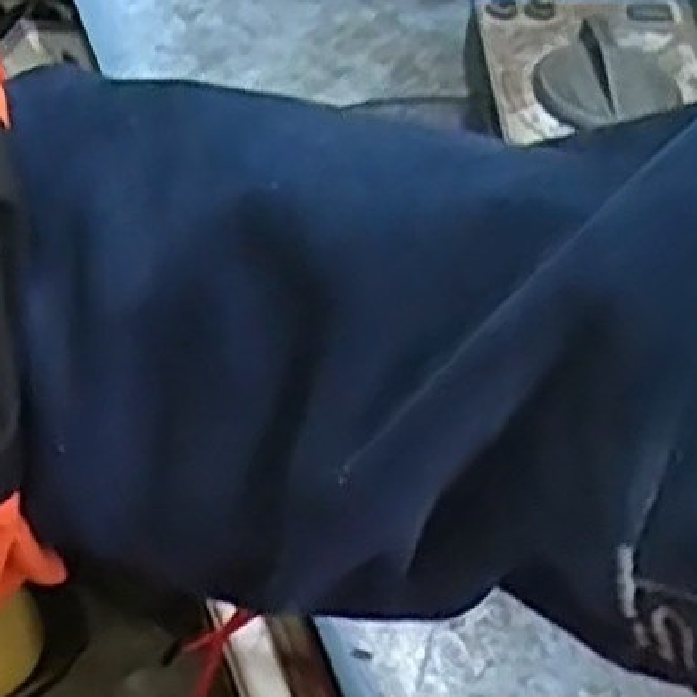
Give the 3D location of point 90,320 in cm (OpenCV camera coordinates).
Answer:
(-4.7, -0.5, 24.4)

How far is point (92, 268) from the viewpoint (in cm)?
24.5

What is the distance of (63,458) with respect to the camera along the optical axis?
0.842 feet

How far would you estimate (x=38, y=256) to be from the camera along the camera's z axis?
0.25 metres

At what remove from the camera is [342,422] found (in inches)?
9.03

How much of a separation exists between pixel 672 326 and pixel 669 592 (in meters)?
0.04

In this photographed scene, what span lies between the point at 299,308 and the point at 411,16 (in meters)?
0.38

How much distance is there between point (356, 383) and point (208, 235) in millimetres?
39

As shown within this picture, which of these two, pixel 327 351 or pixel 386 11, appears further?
pixel 386 11

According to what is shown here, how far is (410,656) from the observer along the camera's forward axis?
39.2cm

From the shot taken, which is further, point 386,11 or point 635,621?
point 386,11

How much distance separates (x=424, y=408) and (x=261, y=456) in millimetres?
37

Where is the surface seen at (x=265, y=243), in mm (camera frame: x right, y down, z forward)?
(-15, -18, 235)

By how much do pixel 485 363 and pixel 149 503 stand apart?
7.9 cm

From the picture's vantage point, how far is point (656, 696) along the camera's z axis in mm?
392

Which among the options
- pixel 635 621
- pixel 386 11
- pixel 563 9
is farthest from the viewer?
pixel 386 11

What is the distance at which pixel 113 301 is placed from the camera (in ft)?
0.79

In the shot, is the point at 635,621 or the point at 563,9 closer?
the point at 635,621

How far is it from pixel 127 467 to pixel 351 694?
158 millimetres

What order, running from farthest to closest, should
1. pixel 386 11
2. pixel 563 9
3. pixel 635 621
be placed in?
pixel 386 11 → pixel 563 9 → pixel 635 621

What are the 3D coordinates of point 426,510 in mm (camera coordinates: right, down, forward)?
(13, 28, 235)

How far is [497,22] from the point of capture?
1.519ft

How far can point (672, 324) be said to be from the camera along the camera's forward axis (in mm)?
200
